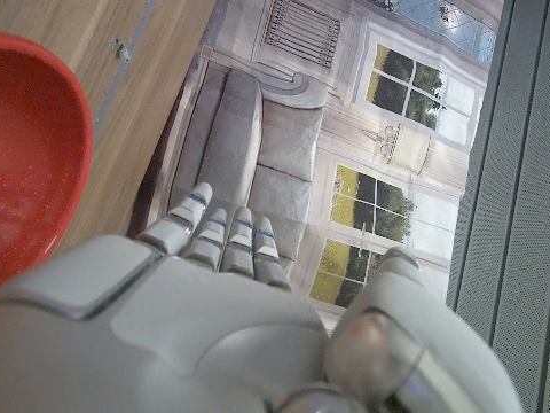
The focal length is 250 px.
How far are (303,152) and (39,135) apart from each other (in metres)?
0.53

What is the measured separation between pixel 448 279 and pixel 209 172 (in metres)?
0.71

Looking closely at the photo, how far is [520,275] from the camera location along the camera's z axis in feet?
3.80

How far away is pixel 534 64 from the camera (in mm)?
1451

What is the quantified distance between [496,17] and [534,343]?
1.17 meters

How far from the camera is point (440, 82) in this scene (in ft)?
2.54

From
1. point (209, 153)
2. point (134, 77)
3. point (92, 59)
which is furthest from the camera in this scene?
point (209, 153)

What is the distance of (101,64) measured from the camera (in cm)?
27.9

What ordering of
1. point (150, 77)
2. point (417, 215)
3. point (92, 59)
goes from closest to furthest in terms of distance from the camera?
point (92, 59)
point (150, 77)
point (417, 215)

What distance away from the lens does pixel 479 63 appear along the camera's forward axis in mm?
826

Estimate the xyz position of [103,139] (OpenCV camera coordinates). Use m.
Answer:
(-0.224, -0.081, 0.336)

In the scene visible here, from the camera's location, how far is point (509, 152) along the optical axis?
140.7cm

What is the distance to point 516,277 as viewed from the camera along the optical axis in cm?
117.2

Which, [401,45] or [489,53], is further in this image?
[489,53]

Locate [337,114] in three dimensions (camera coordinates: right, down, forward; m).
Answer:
(0.170, -0.232, 0.695)

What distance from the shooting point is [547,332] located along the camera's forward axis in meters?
1.01

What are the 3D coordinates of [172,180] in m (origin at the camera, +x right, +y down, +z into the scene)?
(-0.229, -0.053, 0.570)

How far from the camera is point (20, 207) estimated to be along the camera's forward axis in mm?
196

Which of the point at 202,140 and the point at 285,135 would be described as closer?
the point at 202,140

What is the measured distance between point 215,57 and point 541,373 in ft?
5.13

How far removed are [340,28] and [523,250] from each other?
4.191ft

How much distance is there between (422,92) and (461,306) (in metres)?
1.13
